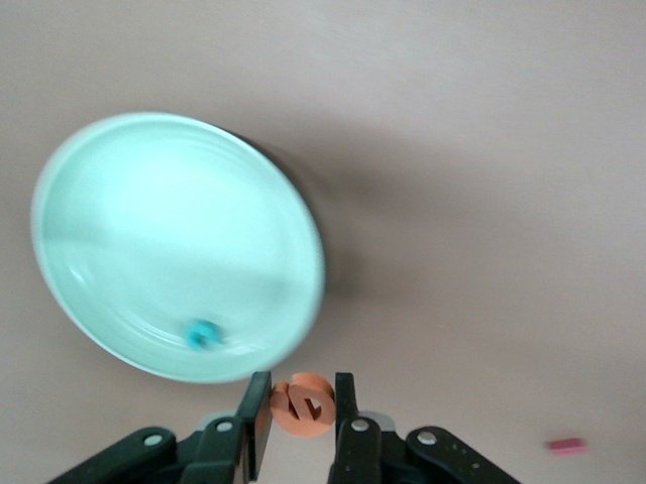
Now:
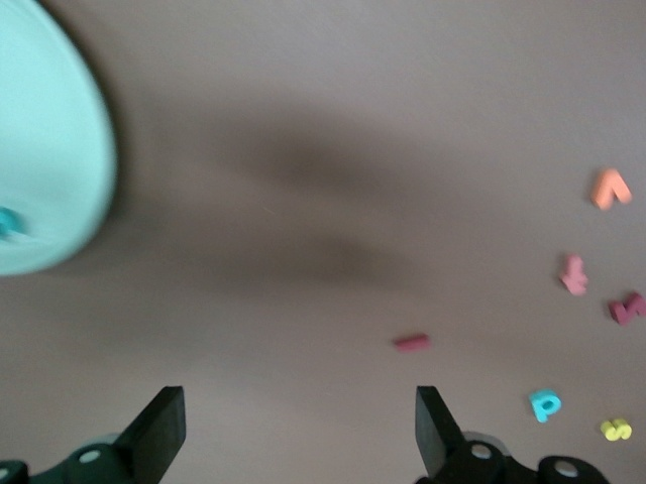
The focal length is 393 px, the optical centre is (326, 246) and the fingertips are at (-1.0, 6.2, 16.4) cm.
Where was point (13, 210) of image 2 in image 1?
[211, 322]
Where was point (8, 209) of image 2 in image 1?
[207, 321]
